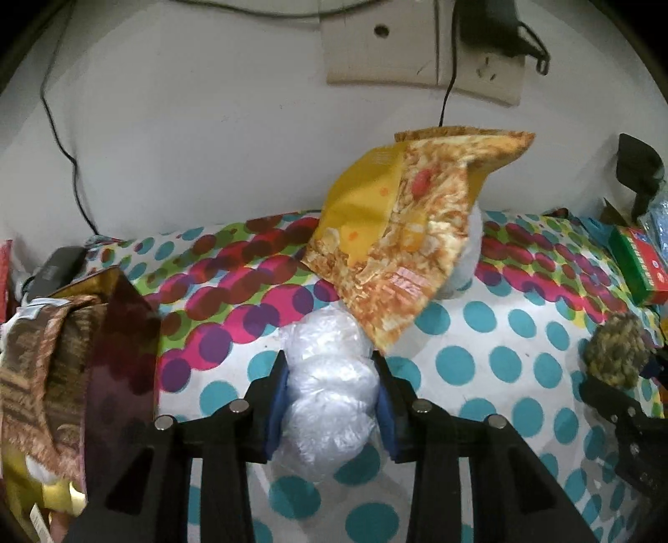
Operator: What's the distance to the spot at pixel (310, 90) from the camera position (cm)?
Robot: Seen from the camera, the spot at pixel (310, 90) lies at a depth of 15 cm.
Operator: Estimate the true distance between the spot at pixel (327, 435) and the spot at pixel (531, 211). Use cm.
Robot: Measured point to point, the spot at pixel (327, 435) and the spot at pixel (531, 211) are 31 cm apart.
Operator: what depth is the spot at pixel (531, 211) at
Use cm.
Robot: By my estimate, the spot at pixel (531, 211) is 22 cm from the camera.
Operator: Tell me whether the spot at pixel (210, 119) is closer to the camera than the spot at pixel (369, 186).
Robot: no
